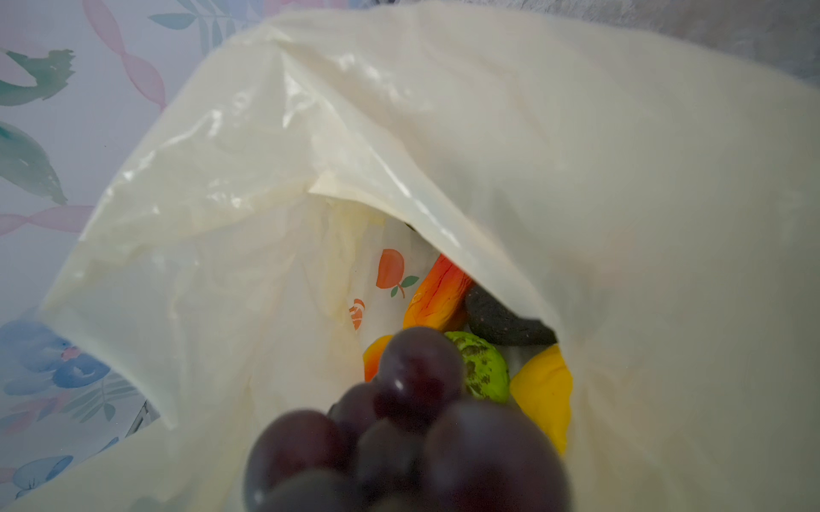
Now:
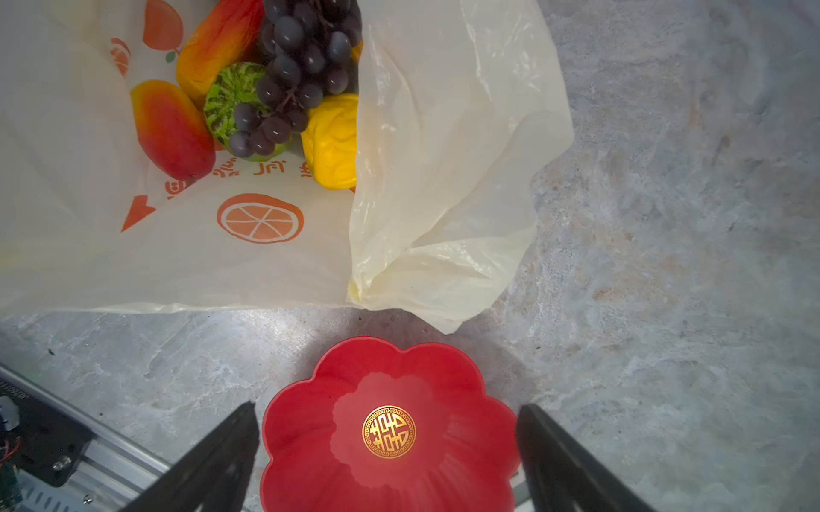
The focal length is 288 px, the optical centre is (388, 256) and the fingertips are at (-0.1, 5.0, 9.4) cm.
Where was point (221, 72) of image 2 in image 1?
[441, 331]
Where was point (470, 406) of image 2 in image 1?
out of view
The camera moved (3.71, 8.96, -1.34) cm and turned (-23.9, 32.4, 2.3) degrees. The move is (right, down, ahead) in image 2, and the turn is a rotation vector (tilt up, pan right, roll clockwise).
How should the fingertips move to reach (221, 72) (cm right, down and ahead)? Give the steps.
In image 1: (441, 331)
Lens distortion: small, but non-square pixels can throw off triangulation
Depth ≈ 22.9 cm
Right of the camera ≈ -13.3 cm
Down from the camera ≈ -13.8 cm
From the fingertips = (right, down, depth) − fingertips = (-13.3, -13.8, 22.9) − (-0.1, 5.0, 9.4) = (-13.2, -18.8, 13.5) cm
Would the fingertips close on that exact spot? no
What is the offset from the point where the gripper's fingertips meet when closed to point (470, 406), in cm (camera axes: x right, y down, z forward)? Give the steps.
In image 1: out of view, so can't triangulate
Depth ≈ 30.8 cm
Right of the camera ≈ 8.8 cm
Down from the camera ≈ 15.1 cm
From the fingertips = (right, down, depth) − fingertips = (8.8, 15.1, 30.8) − (-0.1, 5.0, 9.4) = (8.9, 10.1, 21.4) cm
Would the fingertips close on that exact spot? no
